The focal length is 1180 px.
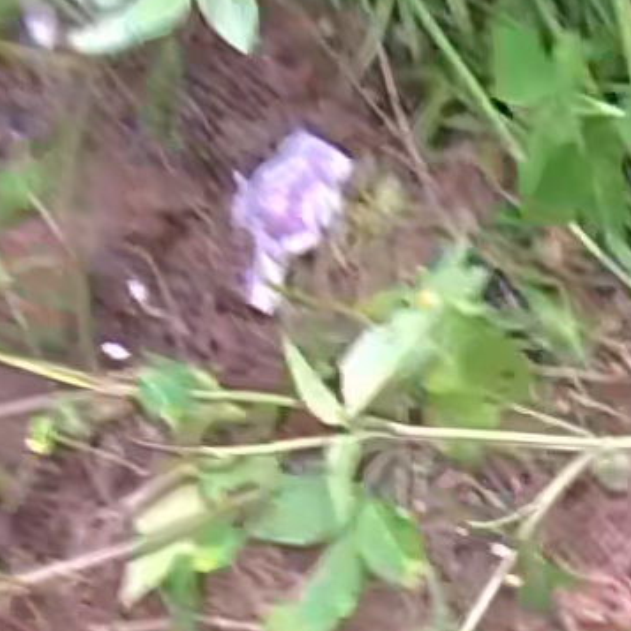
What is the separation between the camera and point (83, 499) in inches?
20.56

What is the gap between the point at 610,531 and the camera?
1.518 ft

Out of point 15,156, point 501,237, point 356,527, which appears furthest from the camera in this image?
point 15,156

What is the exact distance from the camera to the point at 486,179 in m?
0.521

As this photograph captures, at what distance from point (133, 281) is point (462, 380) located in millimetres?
172

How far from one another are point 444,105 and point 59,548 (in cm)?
25.9

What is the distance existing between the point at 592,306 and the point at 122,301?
21.6cm

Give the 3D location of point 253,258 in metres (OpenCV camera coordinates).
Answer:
(-0.028, -0.026, 0.536)

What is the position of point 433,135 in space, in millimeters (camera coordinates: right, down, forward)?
(53, -81, 527)

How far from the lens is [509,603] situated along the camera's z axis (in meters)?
0.460

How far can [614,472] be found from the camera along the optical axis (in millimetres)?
461

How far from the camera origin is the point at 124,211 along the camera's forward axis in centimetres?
58.5

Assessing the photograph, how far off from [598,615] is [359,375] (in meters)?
0.137

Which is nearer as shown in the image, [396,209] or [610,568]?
[610,568]

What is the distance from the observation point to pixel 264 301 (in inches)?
20.99

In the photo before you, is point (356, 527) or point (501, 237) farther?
point (501, 237)

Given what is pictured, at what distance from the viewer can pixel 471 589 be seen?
46.2 centimetres

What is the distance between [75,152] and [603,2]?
26.2 cm

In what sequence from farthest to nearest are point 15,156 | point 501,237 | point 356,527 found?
point 15,156
point 501,237
point 356,527

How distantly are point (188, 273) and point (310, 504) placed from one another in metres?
0.134

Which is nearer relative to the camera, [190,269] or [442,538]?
[442,538]

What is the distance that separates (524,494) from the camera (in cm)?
47.7

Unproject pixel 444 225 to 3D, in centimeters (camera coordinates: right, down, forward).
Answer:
(5.7, -4.0, 52.1)
